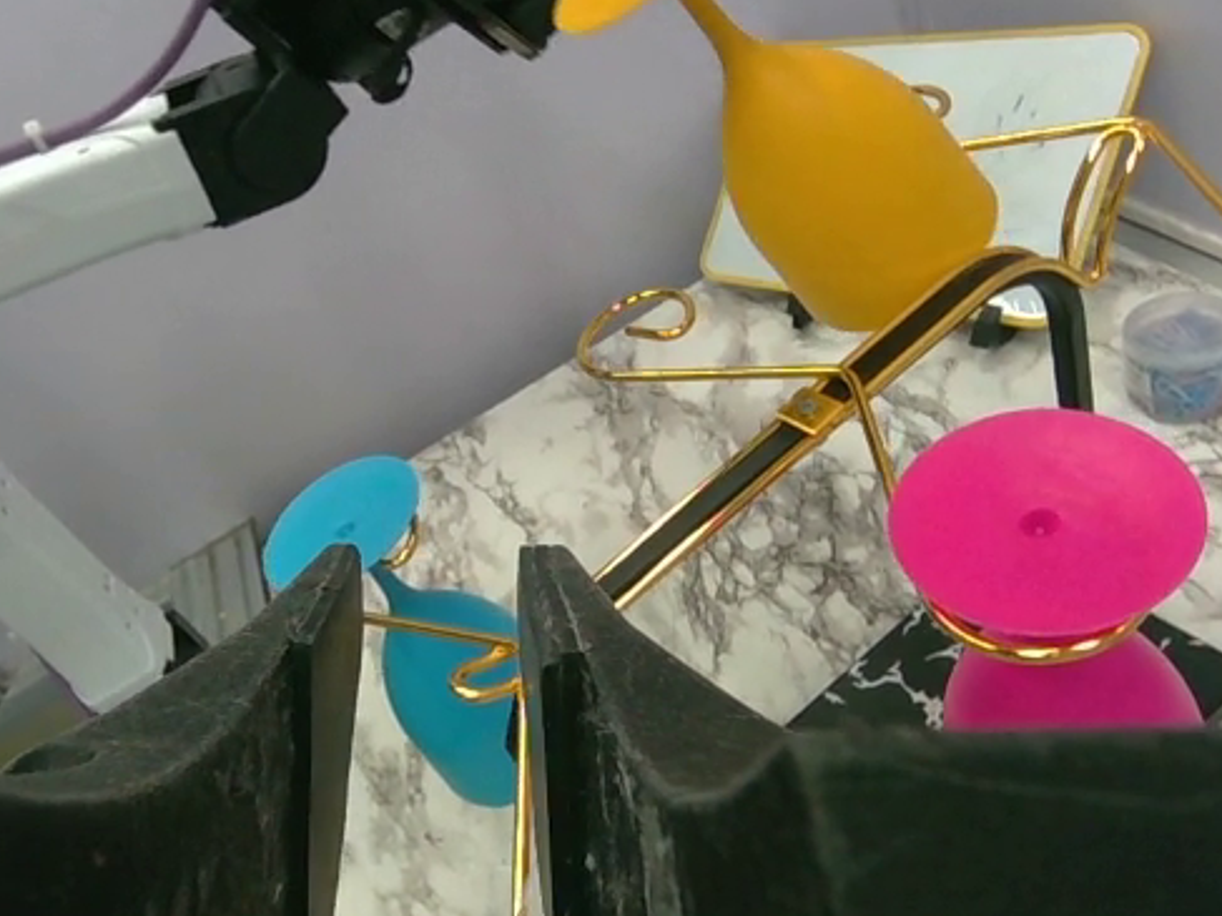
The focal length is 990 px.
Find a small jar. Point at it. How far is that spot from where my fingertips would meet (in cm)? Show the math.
Where the fingertips would meet: pixel (441, 557), depth ~ 14.9 cm
Small jar: pixel (1180, 337), depth ~ 58.2 cm
Forward = object depth - fingertip depth = 58.2 - 14.9 = 43.3 cm
Right of the fingertips ~ 42.1 cm
Down from the fingertips ~ -7.7 cm
Straight-line distance = sqrt(forward**2 + right**2 + down**2) = sqrt(43.3**2 + 42.1**2 + (-7.7)**2) = 60.9 cm
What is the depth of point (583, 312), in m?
0.94
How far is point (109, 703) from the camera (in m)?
0.61
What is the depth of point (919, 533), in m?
0.27
